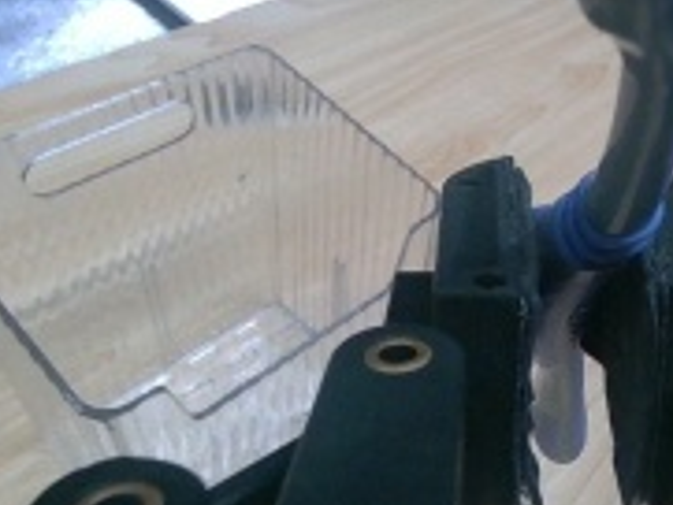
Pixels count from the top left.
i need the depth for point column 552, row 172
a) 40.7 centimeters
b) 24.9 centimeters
a) 40.7 centimeters
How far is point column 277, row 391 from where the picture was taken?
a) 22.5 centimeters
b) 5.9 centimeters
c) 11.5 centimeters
a) 22.5 centimeters
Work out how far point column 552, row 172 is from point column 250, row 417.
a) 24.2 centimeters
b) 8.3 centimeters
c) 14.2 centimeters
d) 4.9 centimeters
a) 24.2 centimeters
